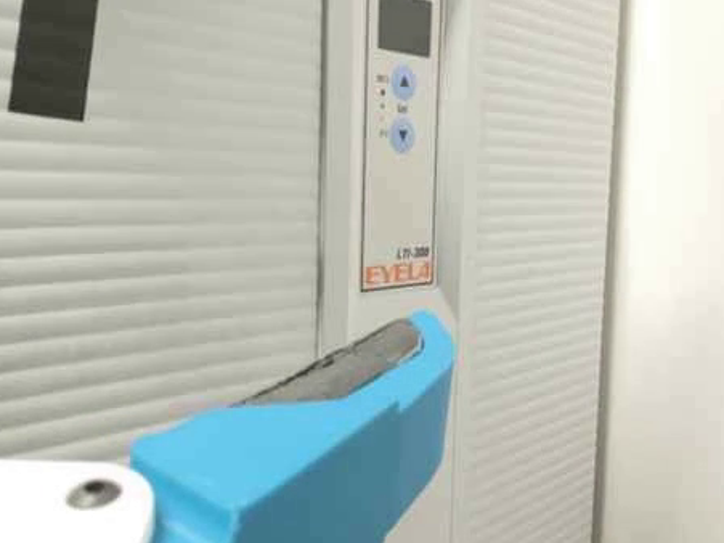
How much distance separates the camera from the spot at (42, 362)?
From the viewpoint of this photo, the spot at (42, 362) is 12.1 cm away.
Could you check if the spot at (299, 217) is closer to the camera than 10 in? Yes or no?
Yes.
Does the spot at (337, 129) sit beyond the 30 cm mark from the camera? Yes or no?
No.
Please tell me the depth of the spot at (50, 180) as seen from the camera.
The depth of the spot at (50, 180) is 11.8 cm.
